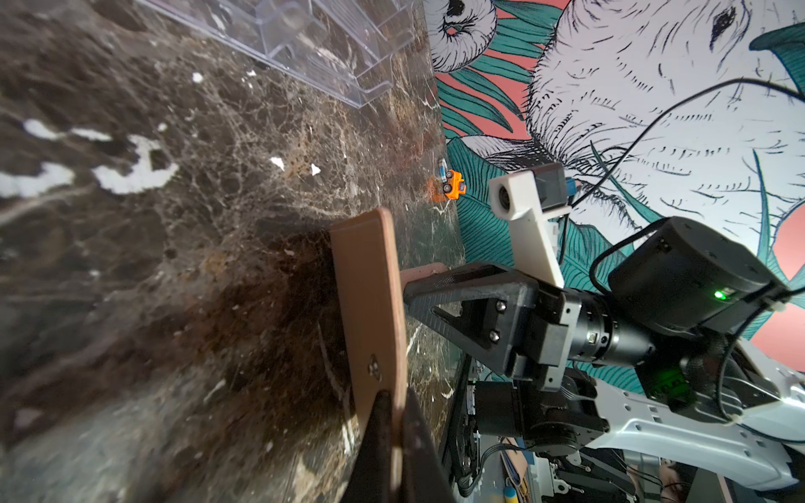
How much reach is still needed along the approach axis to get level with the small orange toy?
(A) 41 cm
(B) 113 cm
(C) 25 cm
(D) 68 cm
A
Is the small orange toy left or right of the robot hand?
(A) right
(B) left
A
